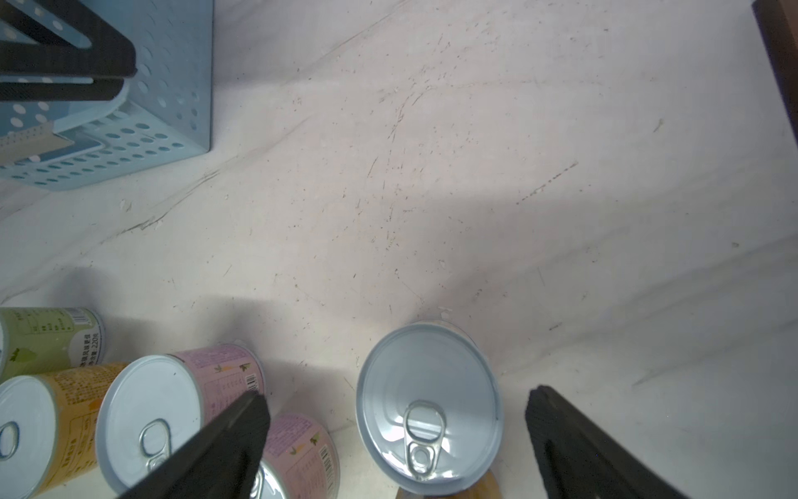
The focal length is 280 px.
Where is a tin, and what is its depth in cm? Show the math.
Position in the image: (428, 401)
Endpoints: (361, 438), (496, 382)
Size in the image = sqrt((496 - 361)^2 + (438 - 382)^2) = 146 px
Real size: about 7.5 cm
Depth = focal length * real size / size in the image = 280 * 7.5 / 146 = 14.4 cm
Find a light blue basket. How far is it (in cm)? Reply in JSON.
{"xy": [142, 130], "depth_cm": 23.5}
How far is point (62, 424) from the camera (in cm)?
18.6
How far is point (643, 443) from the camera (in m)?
0.17
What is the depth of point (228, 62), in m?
0.30
